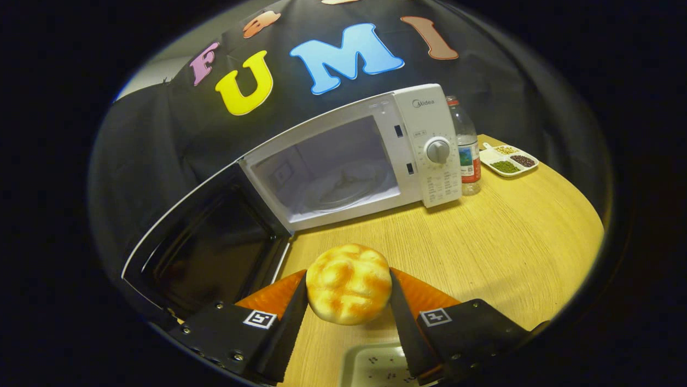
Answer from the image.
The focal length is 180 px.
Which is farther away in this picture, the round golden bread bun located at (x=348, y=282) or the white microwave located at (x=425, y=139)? The white microwave.
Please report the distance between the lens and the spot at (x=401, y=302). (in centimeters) Approximately 8.8 cm.
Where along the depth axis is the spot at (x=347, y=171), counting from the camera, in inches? Approximately 20.3 in.
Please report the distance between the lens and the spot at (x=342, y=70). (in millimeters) Approximately 481 mm.
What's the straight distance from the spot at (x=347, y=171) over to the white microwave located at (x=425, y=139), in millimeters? Approximately 303 mm.
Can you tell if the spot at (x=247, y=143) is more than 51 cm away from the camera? Yep.
